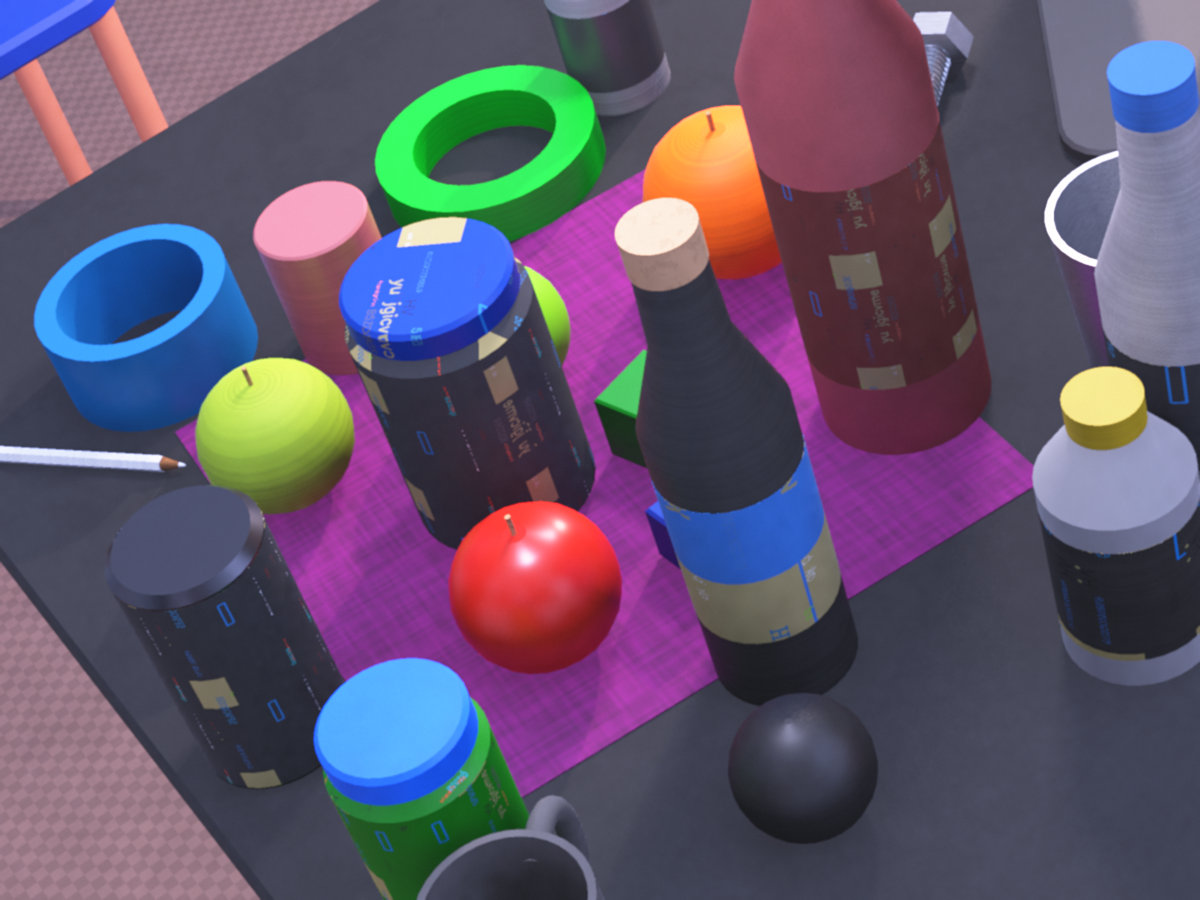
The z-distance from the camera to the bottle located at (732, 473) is 962 millimeters.
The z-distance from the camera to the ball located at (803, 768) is 967 millimeters.
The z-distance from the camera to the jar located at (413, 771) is 912 millimeters.
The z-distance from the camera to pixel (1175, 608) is 992 millimeters.
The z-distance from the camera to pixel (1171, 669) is 1014 millimeters.
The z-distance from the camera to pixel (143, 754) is 2289 millimeters.
